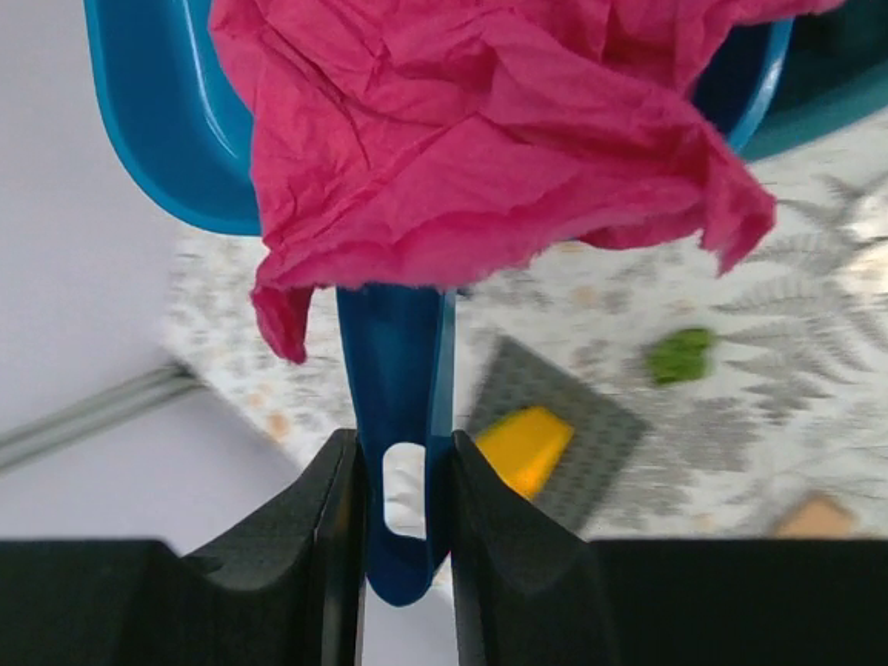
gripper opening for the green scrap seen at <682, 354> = 4.4 cm
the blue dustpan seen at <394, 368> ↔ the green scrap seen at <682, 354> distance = 35.3 cm
